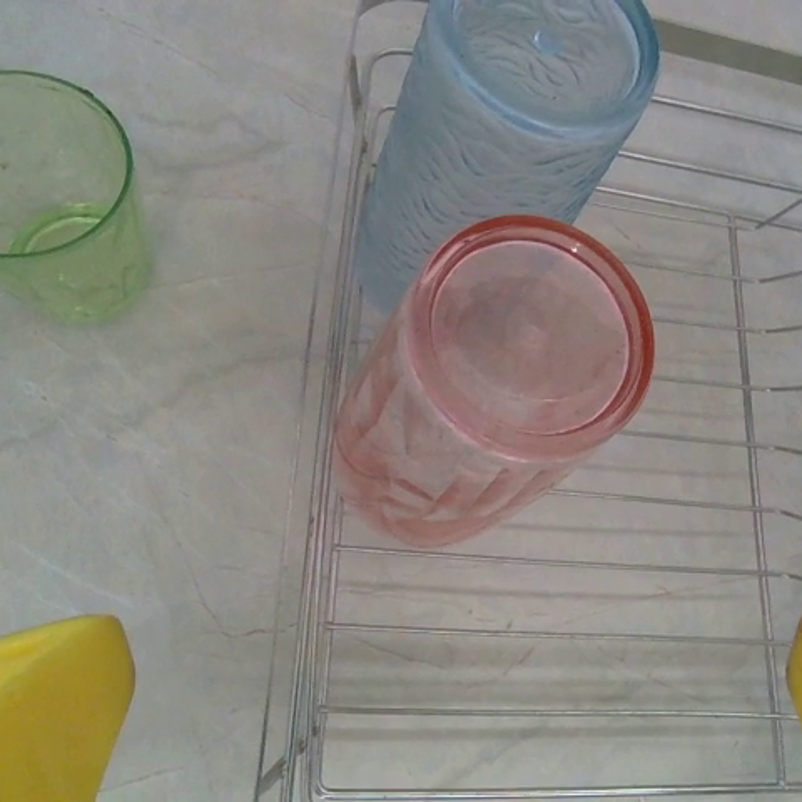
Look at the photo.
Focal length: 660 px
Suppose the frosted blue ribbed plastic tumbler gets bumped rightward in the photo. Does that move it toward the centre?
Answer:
no
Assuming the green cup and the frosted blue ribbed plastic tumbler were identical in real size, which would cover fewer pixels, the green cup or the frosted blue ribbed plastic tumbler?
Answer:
the green cup
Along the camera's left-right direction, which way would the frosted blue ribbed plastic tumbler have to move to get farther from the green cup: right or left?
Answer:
right
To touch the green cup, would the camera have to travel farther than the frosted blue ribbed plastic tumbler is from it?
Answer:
yes
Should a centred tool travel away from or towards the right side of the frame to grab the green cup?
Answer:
away from
